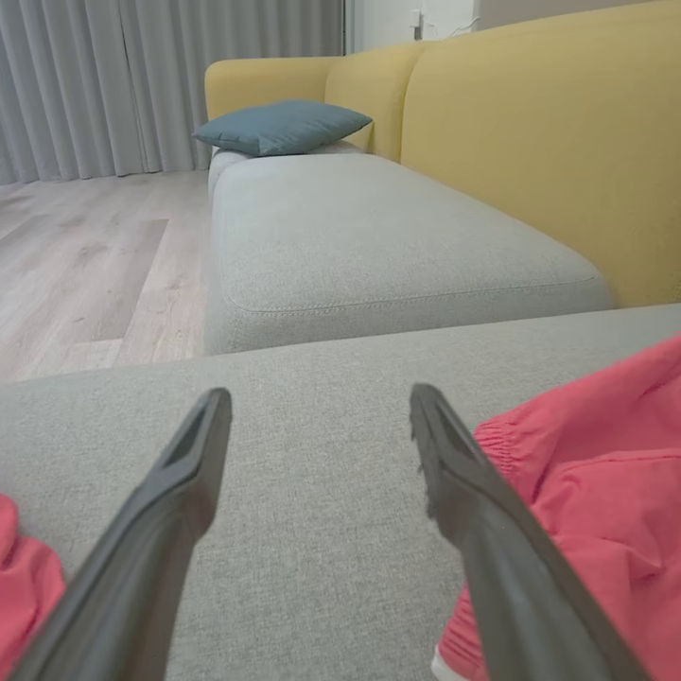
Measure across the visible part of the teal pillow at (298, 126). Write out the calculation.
True size ≈ 64.8 cm
Edges: (194, 134), (371, 121)
Size in pixels = √((371 − 194)² + (134 − 121)²) = 177 px
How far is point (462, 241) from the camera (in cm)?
66.1
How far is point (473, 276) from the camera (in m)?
0.60
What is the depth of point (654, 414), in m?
0.24
